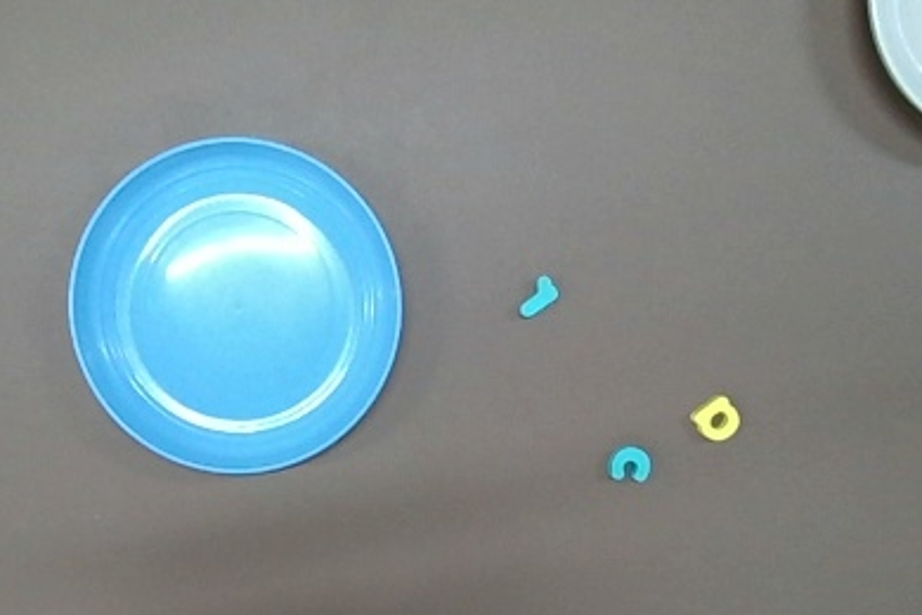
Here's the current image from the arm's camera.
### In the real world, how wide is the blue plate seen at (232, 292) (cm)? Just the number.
19.8

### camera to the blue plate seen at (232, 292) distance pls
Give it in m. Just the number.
0.560

